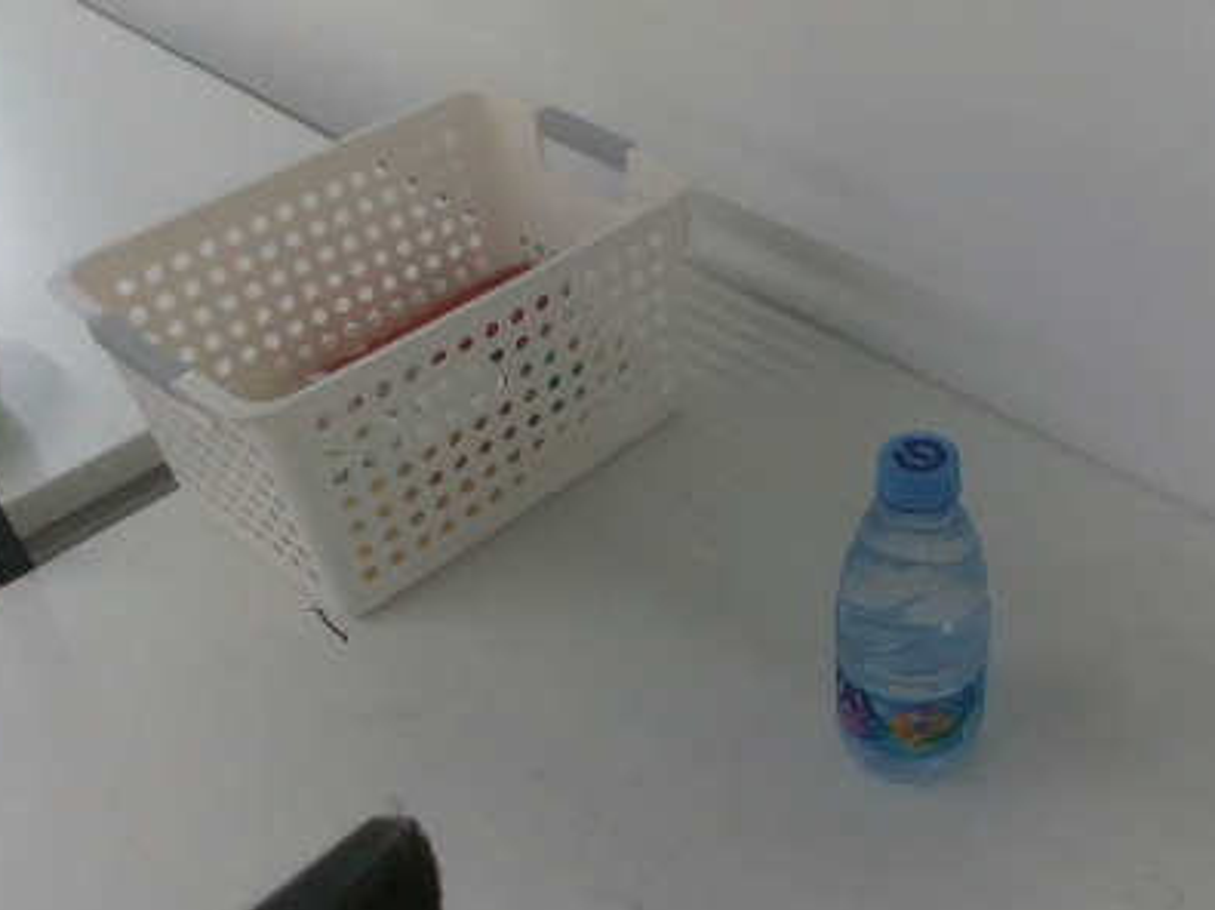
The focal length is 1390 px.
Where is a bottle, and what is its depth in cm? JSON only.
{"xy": [908, 616], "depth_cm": 52.7}
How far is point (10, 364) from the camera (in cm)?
84.3
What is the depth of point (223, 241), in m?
0.711
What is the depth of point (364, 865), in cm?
10.4
